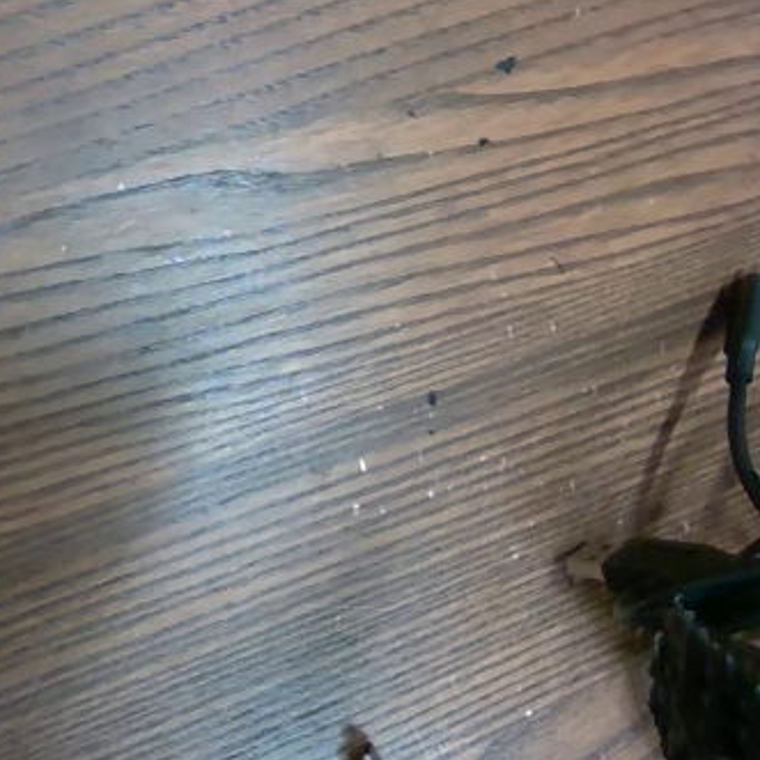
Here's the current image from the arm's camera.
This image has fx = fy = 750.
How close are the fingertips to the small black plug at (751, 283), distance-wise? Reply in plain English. It measures 18.3 cm.
